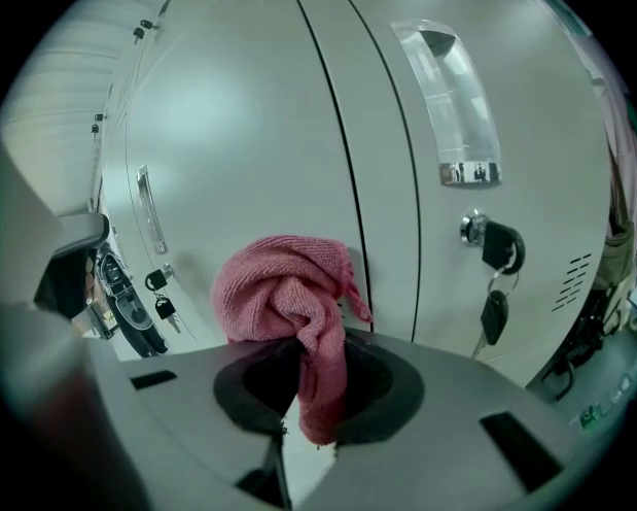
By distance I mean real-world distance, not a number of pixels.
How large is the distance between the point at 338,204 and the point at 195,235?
0.125m

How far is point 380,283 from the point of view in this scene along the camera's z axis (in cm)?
11.4

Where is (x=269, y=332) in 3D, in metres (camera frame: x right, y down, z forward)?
(-0.030, 0.047, 0.087)

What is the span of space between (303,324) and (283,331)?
13 millimetres

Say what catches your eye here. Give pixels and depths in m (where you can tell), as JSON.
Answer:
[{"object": "hanging key", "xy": [495, 261]}, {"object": "crumpled pink cloth", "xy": [291, 292], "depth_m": 0.090}, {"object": "grey locker door", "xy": [249, 127]}, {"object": "clear handle", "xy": [449, 104]}]

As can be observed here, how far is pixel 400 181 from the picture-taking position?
0.269 ft

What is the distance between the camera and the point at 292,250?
0.315 ft

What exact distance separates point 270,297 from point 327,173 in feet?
0.272

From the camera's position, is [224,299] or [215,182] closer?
[224,299]

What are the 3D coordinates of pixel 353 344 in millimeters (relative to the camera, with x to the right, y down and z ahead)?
(20, 51, 81)

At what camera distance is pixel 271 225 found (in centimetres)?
10.5

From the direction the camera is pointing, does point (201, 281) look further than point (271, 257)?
Yes

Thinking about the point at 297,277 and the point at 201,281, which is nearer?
the point at 297,277

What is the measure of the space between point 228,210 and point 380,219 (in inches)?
4.24

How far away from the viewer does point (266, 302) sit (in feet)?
0.292

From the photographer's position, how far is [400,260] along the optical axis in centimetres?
10.4

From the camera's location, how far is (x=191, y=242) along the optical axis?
12.0 centimetres

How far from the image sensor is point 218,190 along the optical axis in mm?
99
